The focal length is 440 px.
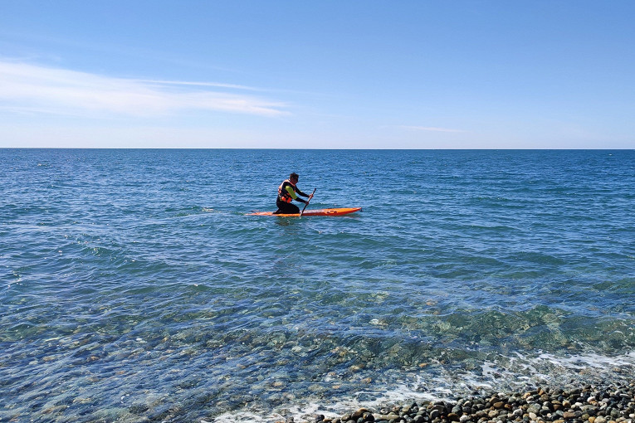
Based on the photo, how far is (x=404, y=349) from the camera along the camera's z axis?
27.6ft

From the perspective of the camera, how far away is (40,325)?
931 centimetres

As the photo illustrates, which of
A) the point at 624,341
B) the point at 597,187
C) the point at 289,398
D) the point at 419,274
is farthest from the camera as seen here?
the point at 597,187

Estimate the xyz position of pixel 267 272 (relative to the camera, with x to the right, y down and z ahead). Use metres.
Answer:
(-1.53, 1.88, 13.48)

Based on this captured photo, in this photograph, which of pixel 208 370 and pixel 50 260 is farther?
pixel 50 260

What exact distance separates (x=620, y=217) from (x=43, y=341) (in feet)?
86.5

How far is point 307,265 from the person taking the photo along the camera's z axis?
14375 millimetres

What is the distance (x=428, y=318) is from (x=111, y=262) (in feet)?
34.0

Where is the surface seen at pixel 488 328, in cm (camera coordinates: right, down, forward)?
(365, 251, 935)

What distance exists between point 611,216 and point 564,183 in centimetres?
2304

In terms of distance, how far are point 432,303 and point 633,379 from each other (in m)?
4.30

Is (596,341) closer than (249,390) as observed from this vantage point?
No

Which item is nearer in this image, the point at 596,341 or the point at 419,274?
the point at 596,341

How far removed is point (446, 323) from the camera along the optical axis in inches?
377

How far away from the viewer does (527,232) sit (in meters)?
19.6

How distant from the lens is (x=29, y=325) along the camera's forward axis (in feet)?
30.5

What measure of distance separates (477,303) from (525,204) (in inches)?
842

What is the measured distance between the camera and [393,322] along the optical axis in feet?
31.6

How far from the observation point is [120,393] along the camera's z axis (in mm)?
6805

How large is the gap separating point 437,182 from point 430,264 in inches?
1456

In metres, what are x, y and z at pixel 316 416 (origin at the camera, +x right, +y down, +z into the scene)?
(-0.01, 2.89, 6.16)

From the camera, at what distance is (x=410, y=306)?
34.6ft

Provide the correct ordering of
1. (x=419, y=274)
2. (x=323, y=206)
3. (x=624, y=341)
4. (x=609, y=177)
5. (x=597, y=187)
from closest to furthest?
(x=624, y=341)
(x=419, y=274)
(x=323, y=206)
(x=597, y=187)
(x=609, y=177)
